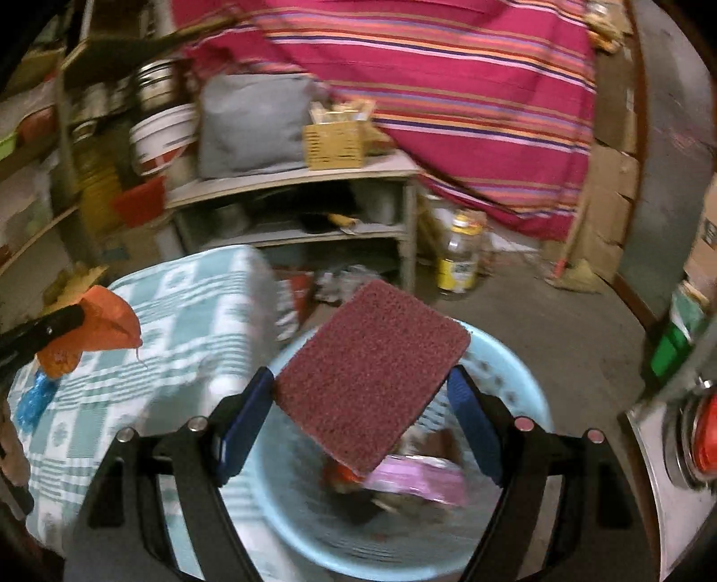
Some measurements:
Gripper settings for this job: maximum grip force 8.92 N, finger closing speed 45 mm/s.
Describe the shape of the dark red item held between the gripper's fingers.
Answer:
It is a flat rectangular pad.
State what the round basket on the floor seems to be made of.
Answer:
It seems to be made of plastic.
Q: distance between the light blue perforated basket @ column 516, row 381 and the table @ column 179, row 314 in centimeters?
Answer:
43.2 cm
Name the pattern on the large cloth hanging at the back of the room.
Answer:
Multicoloured stripes
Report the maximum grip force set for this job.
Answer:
8.92 N
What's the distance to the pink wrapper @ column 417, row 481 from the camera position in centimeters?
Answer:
26.0 cm
